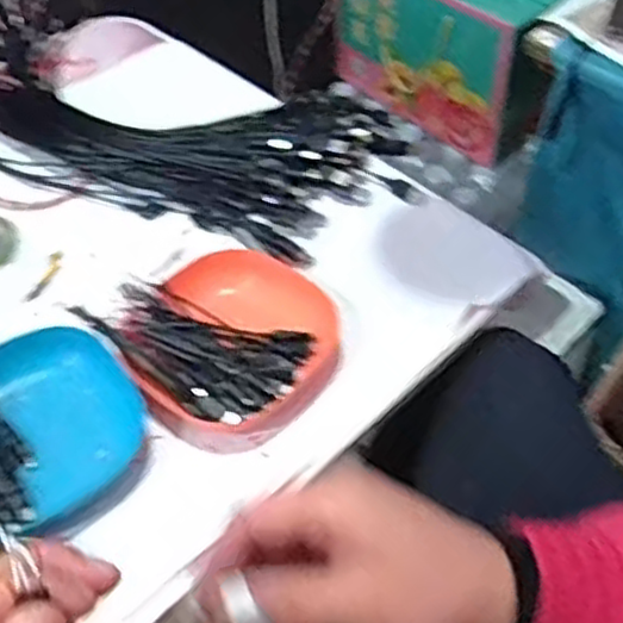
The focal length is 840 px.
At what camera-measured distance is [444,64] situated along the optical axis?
1.111m

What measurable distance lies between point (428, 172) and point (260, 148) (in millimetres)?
500

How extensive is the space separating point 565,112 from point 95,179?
0.491m

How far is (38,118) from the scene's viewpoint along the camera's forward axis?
80.0 cm

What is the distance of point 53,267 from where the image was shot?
0.684m

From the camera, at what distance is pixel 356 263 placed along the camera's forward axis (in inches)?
26.85

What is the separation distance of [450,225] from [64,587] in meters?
0.491

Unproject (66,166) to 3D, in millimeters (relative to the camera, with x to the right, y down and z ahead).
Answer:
(-223, -133, 758)

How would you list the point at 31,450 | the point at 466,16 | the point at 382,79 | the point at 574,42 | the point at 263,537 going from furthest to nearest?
the point at 382,79
the point at 466,16
the point at 574,42
the point at 31,450
the point at 263,537

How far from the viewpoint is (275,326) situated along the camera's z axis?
0.626 metres

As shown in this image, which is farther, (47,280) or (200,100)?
(200,100)

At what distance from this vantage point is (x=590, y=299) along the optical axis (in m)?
1.027

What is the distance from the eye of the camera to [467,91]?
111.7 cm

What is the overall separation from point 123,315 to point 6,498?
0.446 ft

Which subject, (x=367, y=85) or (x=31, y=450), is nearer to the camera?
(x=31, y=450)

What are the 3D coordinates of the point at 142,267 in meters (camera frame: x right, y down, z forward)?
(-0.135, -0.037, 0.677)

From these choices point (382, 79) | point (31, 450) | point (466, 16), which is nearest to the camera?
point (31, 450)

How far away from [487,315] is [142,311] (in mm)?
258

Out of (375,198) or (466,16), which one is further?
(466,16)

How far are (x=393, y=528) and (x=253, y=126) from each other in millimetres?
473

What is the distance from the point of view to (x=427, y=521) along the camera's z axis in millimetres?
377

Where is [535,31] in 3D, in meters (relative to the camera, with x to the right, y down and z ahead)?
(0.242, -0.301, 0.860)

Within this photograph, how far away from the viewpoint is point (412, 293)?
2.177 feet
